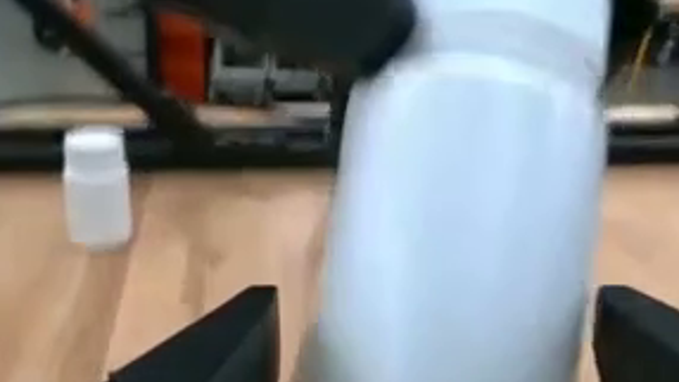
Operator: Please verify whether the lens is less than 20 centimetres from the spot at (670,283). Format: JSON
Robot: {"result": false}
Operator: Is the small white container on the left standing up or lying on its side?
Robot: Standing upright
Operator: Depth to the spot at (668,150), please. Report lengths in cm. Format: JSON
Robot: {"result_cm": 68.9}
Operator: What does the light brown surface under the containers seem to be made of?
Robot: It seems to be made of wood, or something with a wood-grain finish.
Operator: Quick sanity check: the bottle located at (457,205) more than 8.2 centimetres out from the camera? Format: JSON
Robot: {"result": true}
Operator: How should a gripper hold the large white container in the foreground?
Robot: Grip it gently around its sides and keep it upright so that it doesn't get squeezed or tip over.
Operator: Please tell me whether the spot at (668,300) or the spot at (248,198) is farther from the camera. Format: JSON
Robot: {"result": "spot at (248,198)"}
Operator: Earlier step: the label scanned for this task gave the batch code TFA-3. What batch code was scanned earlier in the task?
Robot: The batch code scanned earlier was TFA-3.
